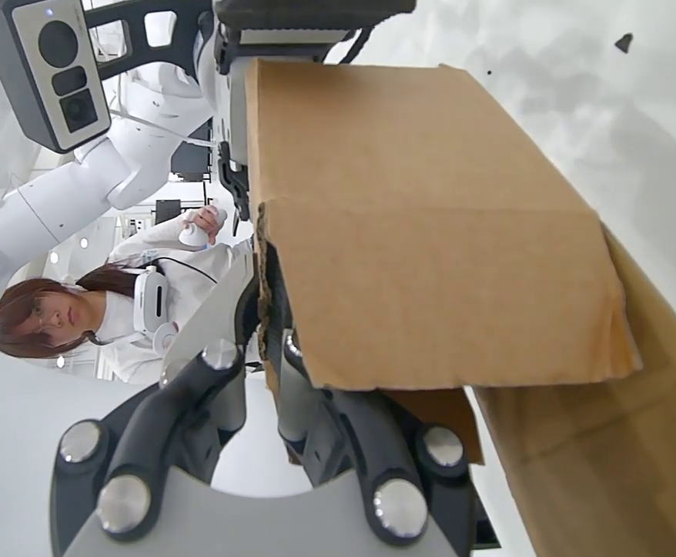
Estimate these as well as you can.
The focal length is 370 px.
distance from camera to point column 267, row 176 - 3 in.
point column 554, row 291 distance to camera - 3 in.
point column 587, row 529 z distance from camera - 4 in.
